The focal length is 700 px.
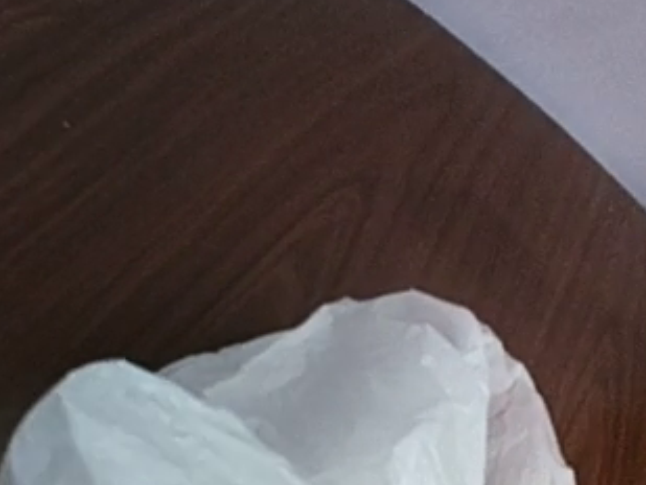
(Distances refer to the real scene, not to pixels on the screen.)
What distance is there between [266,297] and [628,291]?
0.303 m

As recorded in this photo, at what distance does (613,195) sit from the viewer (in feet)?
1.840

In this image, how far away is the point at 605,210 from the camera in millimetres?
538

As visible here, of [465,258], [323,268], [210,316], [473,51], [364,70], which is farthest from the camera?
[473,51]

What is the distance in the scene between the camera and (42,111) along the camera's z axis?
0.316 metres

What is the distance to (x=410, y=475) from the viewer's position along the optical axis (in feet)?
0.426

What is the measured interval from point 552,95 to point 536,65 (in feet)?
0.098

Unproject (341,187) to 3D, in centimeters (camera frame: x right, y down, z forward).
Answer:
(1.0, -3.0, 38.5)

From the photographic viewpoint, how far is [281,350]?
0.177 metres

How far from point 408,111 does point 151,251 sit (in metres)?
0.234

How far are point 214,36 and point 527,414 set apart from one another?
30.5 cm

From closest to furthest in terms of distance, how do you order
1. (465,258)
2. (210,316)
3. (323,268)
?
(210,316) → (323,268) → (465,258)

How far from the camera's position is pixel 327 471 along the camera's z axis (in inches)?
4.85

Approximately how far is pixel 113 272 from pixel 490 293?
0.216 metres

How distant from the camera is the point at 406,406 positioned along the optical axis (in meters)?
0.148

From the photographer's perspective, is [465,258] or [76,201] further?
[465,258]

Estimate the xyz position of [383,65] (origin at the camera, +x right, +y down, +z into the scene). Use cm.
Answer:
(4.4, -12.4, 48.8)

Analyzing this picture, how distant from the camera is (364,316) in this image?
193 mm

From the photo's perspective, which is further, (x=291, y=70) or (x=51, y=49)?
(x=291, y=70)

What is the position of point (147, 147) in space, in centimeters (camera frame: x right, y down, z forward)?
(-8.4, -4.7, 33.4)

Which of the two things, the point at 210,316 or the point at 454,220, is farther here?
the point at 454,220

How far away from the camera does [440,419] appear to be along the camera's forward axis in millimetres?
149
